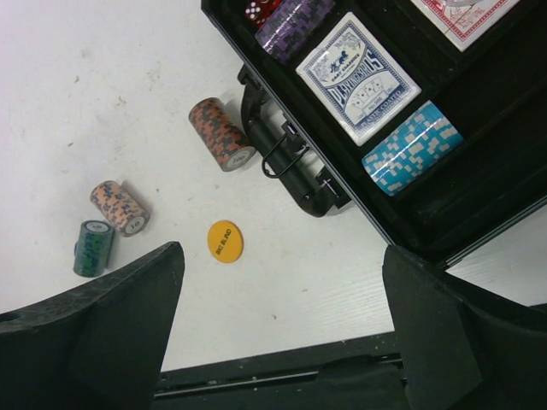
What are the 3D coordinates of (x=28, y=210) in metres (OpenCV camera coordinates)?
(-0.405, 0.009, 0.627)

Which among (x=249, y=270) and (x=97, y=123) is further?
(x=97, y=123)

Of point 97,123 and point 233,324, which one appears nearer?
point 233,324

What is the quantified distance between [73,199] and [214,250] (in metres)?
0.268

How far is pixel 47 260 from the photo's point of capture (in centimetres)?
61.4

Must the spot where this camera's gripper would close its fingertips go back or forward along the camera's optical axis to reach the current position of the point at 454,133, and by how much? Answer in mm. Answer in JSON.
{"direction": "forward", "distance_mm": 103}

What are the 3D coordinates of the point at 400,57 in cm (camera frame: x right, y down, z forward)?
(10.1, -11.7, 28.9)

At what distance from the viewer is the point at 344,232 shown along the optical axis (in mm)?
348

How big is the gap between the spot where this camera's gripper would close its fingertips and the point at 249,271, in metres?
0.268

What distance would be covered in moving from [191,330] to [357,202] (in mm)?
293

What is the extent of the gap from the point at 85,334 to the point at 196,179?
364mm

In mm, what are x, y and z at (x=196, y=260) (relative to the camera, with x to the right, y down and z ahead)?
(-92, 66, 448)

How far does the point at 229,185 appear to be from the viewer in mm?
411

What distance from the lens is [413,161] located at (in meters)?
0.267

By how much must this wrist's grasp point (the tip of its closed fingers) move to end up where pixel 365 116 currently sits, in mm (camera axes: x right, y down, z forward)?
(72, -90, 151)

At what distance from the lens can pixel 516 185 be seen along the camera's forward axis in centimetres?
24.4

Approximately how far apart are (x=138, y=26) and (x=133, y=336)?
0.454 metres

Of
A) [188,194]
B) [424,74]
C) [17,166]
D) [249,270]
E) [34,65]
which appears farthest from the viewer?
[17,166]

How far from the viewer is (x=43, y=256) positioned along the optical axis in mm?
618

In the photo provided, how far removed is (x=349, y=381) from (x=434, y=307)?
0.308 metres

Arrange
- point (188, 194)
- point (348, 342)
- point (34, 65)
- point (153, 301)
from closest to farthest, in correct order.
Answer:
point (153, 301)
point (348, 342)
point (188, 194)
point (34, 65)

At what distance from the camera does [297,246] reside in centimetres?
37.6

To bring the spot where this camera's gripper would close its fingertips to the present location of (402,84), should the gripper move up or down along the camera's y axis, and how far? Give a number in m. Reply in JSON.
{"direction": "up", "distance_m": 0.111}

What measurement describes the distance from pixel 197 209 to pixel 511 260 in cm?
31.9

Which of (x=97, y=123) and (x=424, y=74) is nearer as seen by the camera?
(x=424, y=74)

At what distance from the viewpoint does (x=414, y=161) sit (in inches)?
10.51

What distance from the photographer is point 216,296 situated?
0.438m
